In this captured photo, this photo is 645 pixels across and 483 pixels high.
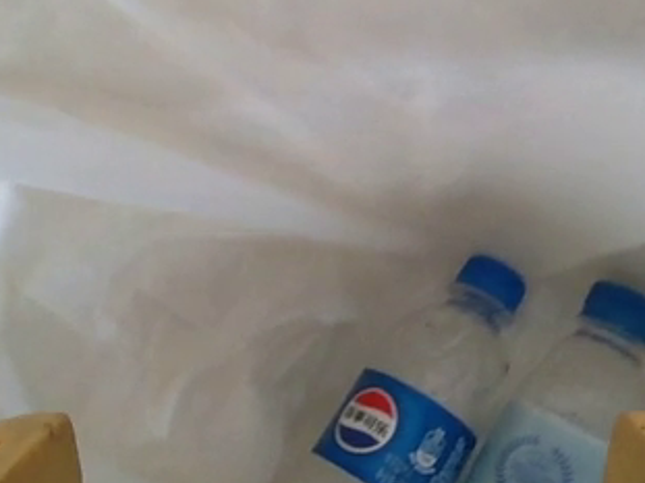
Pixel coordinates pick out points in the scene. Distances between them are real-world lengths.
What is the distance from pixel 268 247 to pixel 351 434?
0.102 metres

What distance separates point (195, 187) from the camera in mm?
205

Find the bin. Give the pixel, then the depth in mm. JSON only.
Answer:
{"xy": [301, 38], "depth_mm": 182}

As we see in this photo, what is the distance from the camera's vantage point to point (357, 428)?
13.20 inches

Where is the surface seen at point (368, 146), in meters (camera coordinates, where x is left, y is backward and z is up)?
(-0.014, -0.239, 0.028)

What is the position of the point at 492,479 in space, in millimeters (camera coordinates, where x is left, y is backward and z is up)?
(-66, -325, -91)

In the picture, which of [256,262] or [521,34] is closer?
[521,34]

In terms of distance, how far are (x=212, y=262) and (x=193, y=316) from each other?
0.022m

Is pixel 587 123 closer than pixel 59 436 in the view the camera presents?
No

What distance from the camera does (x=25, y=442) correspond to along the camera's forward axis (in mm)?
85

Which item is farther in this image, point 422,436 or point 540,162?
point 422,436

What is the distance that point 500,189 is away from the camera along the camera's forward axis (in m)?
0.284

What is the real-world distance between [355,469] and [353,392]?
0.032 meters

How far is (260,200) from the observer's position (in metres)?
0.232

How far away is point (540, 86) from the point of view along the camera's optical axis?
0.707 ft

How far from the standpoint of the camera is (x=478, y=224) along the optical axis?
320mm

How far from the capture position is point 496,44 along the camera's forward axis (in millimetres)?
199
